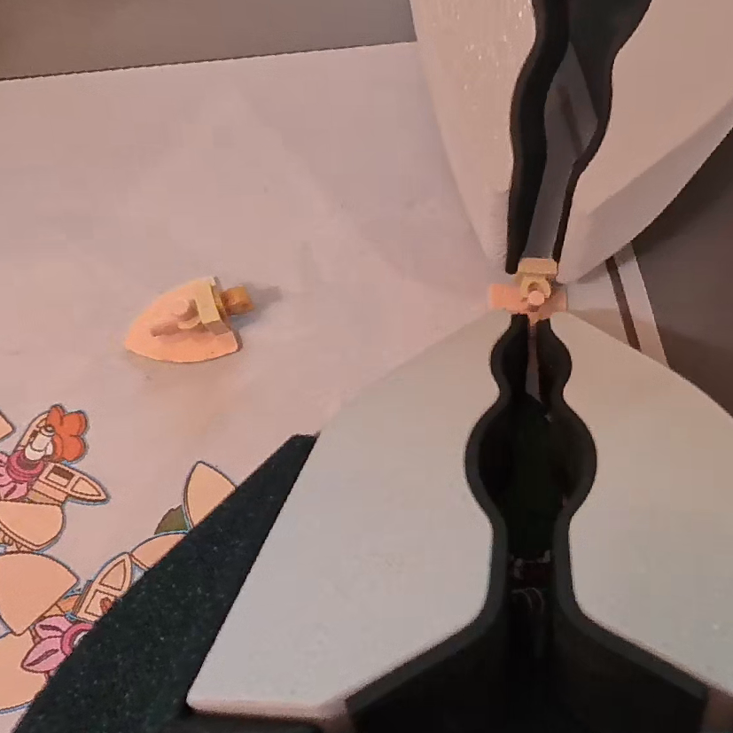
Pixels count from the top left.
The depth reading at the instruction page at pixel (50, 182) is 160 millimetres.
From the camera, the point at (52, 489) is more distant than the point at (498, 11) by 29 millimetres.
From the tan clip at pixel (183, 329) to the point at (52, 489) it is 36 millimetres.
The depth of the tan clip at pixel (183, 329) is 145 millimetres.
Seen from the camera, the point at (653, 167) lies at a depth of 115 millimetres.
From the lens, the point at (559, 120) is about 158 millimetres away.
